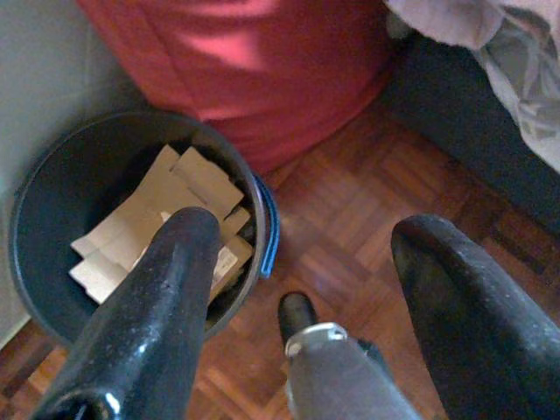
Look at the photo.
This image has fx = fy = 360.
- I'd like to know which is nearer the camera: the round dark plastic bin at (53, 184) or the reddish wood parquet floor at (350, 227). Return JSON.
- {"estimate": "round dark plastic bin"}
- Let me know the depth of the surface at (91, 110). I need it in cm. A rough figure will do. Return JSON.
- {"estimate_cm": 42}
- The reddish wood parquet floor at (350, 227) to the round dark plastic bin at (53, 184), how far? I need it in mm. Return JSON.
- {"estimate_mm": 489}
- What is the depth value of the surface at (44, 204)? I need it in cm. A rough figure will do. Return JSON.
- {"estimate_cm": 44}
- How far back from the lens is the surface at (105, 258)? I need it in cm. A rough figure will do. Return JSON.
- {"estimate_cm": 50}
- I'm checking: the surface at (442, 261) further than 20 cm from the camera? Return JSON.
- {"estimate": false}
